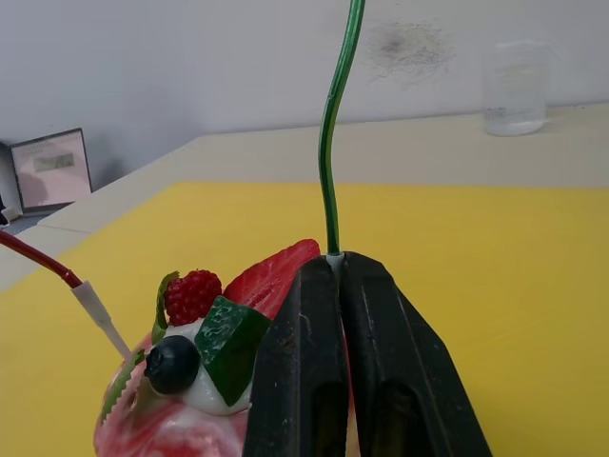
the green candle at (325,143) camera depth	0.089 m
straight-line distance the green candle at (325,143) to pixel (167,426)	0.082 m
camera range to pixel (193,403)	0.095 m
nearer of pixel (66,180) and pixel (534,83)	pixel (534,83)
